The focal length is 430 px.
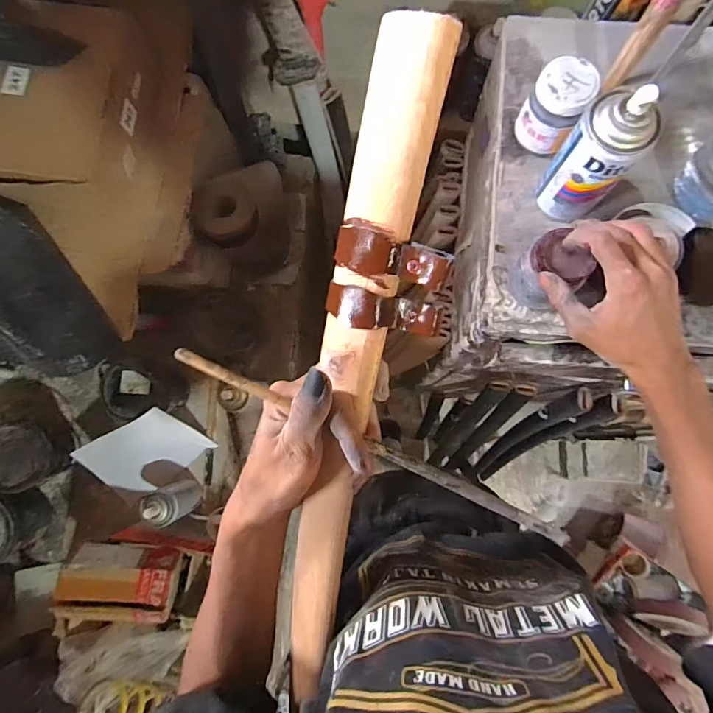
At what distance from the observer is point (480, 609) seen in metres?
0.318

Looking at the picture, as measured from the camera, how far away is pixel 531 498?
1352 millimetres

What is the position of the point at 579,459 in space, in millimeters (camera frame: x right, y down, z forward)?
(718, 333, 1374)

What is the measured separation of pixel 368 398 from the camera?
0.879 ft

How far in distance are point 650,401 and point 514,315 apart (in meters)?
0.156

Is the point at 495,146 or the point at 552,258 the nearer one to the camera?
the point at 552,258

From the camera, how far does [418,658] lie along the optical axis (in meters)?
0.258

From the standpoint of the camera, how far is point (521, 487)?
1349 mm

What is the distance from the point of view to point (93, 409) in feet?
3.020

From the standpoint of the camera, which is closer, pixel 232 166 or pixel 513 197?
pixel 513 197

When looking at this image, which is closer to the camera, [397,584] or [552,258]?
[397,584]

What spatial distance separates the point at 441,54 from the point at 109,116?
0.581 meters

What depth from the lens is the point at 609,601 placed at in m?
1.238

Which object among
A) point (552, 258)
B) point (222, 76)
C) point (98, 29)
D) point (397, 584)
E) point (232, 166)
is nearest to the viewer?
point (397, 584)

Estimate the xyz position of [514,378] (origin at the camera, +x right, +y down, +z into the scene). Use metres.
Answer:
(0.282, 0.039, 0.760)

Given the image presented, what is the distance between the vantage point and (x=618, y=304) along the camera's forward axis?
1.154ft

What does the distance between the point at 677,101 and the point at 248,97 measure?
2.423ft

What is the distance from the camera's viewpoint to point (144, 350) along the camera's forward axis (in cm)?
79.2

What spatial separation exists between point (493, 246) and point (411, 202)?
0.968 feet

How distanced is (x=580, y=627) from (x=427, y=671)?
0.118m

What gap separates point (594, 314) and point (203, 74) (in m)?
0.712

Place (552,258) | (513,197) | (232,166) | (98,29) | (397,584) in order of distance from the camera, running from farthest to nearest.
(232,166), (98,29), (513,197), (552,258), (397,584)

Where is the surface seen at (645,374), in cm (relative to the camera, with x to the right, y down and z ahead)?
(24.3, 1.5, 35.8)
